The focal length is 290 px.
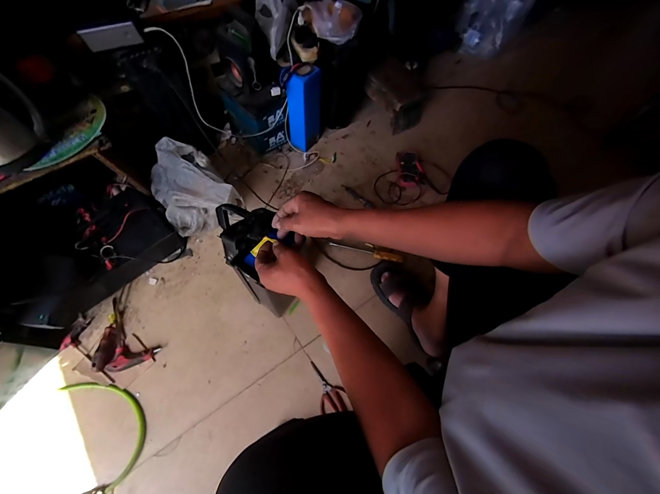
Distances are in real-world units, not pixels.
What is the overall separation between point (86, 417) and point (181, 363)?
0.743 feet

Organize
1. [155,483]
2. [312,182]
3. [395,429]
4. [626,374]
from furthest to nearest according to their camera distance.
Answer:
[312,182]
[155,483]
[395,429]
[626,374]

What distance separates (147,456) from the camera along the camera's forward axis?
65.7 centimetres

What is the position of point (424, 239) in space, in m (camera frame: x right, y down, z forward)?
(0.139, -0.011, 0.421)

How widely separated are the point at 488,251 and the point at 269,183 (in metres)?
0.786

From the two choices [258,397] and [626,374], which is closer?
[626,374]

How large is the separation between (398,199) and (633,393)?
34.88 inches

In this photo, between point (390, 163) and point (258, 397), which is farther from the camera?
point (390, 163)

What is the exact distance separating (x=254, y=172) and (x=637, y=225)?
973 mm

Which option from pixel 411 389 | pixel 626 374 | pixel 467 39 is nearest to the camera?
pixel 626 374

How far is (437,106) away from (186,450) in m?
1.422

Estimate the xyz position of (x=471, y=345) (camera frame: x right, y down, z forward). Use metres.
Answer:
(0.163, 0.113, 0.331)

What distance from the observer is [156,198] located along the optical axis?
83.6cm

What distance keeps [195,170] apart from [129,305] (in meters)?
0.421

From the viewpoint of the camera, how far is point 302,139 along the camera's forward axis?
1039mm

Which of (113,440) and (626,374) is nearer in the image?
(626,374)

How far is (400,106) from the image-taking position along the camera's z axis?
1.039 metres

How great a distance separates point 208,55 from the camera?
89.3 centimetres

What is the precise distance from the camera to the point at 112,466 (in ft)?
2.098

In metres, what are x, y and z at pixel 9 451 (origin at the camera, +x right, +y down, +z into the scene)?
(-0.768, 0.490, 0.691)

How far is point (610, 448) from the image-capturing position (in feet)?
0.537

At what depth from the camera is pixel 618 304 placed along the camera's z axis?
0.204 m

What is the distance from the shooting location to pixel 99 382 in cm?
71.2
